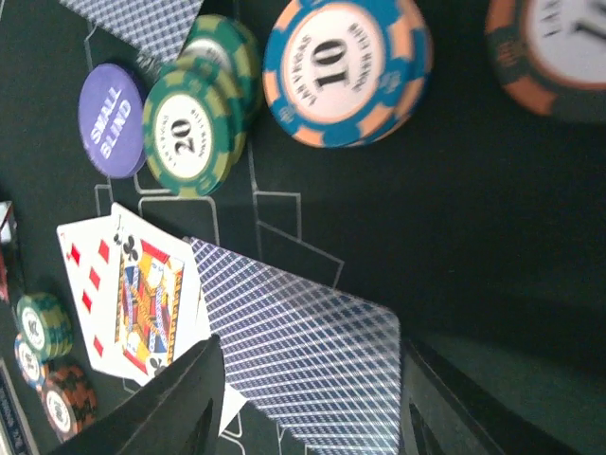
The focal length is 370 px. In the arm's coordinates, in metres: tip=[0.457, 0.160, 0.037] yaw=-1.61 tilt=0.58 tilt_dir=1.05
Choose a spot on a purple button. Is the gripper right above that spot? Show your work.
Purple button: at (110, 108)
Spot straight below the gripper: (348, 321)
Gap right in the picture: about -0.108 m
Gap up in the picture: about 0.071 m
Picture right, in the arm's axes = (cos(yaw), sin(yaw)) = (cos(-1.61), sin(-1.61)) = (-0.039, -0.999)
Picture up, in the arm's axes = (-sin(yaw), cos(yaw)) = (0.999, -0.039)
Move = gap right * picture right + gap up * picture up = -0.108 * (-0.039, -0.999) + 0.071 * (0.999, -0.039) = (0.075, 0.105) m
Target = tip + move = (0.457, 0.160) + (0.075, 0.105) = (0.532, 0.265) m
Length of the move = sqrt(0.075^2 + 0.105^2) = 0.129 m
Lined up (within 0.02 m)? 0.129 >= 0.02, so no
